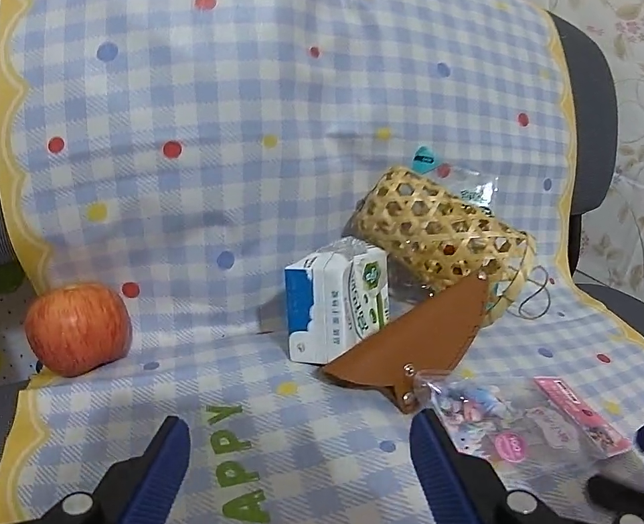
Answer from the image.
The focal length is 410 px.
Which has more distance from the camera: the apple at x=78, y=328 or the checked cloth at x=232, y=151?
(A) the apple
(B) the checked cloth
B
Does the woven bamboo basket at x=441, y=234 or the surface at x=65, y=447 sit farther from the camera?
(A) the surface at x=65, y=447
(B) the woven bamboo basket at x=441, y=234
B
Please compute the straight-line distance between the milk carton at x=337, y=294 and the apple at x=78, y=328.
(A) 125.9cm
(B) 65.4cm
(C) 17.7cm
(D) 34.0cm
C
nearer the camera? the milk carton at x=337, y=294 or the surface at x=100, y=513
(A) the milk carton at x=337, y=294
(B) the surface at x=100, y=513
B
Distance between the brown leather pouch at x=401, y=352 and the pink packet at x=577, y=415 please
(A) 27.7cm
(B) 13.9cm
B
